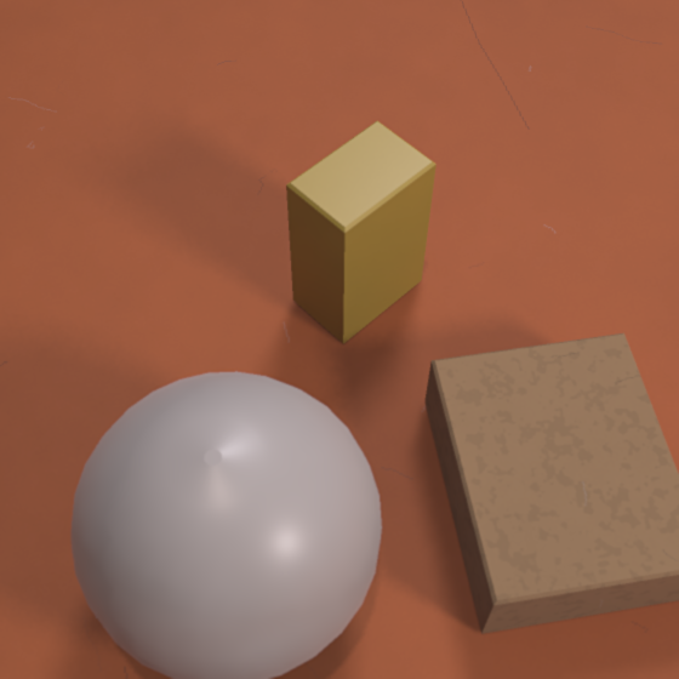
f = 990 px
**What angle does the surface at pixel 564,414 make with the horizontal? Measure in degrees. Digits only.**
0

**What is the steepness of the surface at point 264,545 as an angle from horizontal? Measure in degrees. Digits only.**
36

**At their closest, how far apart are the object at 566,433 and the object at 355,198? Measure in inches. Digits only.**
1.1

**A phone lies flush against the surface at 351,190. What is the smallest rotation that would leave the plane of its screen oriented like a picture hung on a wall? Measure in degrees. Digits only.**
90

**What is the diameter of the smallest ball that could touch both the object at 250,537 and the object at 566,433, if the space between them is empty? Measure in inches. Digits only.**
0.9

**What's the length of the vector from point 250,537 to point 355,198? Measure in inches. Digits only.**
3.8

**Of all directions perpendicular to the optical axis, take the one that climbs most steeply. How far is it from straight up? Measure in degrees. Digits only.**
57

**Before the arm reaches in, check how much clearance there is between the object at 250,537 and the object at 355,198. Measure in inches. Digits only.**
1.5

